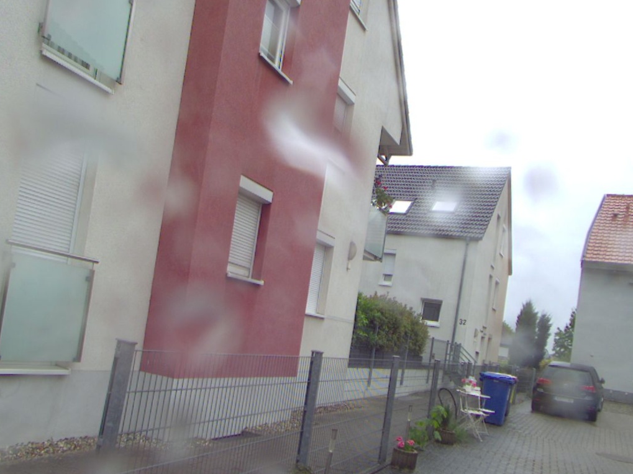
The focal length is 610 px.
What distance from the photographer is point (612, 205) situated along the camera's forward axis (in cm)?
3192

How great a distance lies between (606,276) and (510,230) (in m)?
5.96

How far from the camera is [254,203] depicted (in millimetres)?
8579

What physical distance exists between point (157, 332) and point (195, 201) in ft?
5.12

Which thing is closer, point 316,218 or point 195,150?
point 195,150

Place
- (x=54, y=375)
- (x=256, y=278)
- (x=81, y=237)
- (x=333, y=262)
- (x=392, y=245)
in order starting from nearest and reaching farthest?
(x=54, y=375) → (x=81, y=237) → (x=256, y=278) → (x=333, y=262) → (x=392, y=245)

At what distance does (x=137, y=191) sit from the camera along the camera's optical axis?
6955 mm

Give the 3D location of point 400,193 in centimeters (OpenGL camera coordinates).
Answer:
(397, 196, -2995)

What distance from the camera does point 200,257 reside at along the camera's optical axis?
7270 millimetres

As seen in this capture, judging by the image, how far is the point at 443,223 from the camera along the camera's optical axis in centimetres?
2670

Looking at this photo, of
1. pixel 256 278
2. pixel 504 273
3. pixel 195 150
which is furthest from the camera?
pixel 504 273

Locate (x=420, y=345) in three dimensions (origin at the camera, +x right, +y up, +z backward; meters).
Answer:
(3.25, -3.27, -19.15)

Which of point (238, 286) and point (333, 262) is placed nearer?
point (238, 286)

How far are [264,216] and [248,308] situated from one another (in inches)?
51.1

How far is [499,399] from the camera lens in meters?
13.1

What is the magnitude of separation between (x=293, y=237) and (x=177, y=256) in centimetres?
255

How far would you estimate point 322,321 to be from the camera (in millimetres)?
11889

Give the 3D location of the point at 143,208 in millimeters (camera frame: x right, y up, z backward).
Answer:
(-2002, 310, -7082)

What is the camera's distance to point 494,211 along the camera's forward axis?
1095 inches

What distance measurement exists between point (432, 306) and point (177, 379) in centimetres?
2199

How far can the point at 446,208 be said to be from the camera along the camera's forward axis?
3109 cm

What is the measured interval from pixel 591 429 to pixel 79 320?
14.0 meters

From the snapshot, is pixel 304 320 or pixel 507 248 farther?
pixel 507 248
